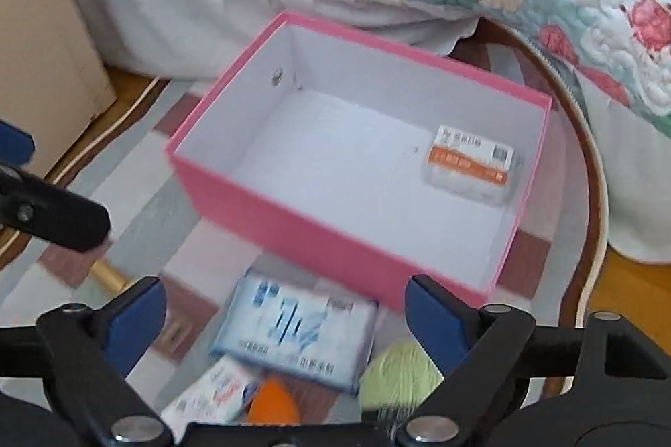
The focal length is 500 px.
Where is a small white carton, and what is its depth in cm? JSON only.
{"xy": [213, 395], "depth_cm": 36.6}
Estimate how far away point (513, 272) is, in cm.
42.4
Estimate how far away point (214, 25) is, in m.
0.555
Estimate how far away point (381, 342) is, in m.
0.401
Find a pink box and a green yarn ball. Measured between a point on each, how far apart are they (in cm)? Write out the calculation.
Pink box: pixel (290, 228), depth ≈ 38.5 cm
Green yarn ball: pixel (397, 378), depth ≈ 31.4 cm
Difference in the image plane ≈ 12.1 cm
Depth difference = 38.5 - 31.4 = 7.1 cm
Total distance = √(difference in the image plane² + depth difference²) = √(12.1² + 7.1²) = 14.0 cm
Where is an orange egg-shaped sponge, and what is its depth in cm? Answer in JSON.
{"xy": [273, 402], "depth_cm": 35.1}
